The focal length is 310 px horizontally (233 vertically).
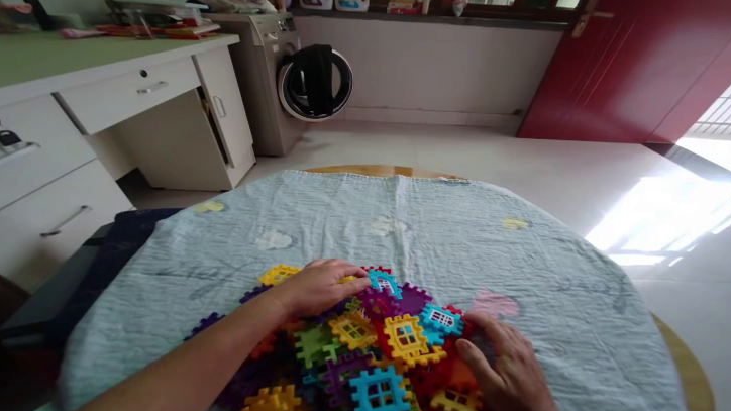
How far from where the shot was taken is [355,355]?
36.4 cm

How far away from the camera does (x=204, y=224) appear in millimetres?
592

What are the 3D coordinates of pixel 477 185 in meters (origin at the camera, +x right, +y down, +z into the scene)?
(0.273, -0.066, 0.745)

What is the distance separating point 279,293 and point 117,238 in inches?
16.12

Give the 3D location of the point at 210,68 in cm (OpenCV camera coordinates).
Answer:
(-53.0, -62.8, 104.0)

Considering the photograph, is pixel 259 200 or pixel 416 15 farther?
pixel 416 15

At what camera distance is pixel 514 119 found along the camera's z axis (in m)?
2.282

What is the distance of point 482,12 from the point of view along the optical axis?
67.73 inches

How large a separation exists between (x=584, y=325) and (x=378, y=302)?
303 millimetres

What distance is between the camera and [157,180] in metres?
1.426

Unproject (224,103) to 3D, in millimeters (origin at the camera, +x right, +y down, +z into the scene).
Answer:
(-533, -517, 1165)

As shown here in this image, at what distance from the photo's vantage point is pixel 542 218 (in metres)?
0.654

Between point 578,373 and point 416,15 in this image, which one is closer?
point 578,373

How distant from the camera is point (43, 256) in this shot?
638mm

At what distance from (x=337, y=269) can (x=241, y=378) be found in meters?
0.175

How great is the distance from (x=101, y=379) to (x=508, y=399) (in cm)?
42.1

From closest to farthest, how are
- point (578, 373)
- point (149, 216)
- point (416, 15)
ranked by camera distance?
point (578, 373) → point (149, 216) → point (416, 15)

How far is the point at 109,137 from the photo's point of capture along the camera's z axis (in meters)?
1.232

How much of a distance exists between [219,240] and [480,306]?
443 millimetres

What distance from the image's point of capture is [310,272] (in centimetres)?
40.2

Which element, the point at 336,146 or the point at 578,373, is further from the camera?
the point at 336,146

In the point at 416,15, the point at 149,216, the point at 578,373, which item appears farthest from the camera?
the point at 416,15

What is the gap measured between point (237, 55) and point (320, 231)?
1.195 metres
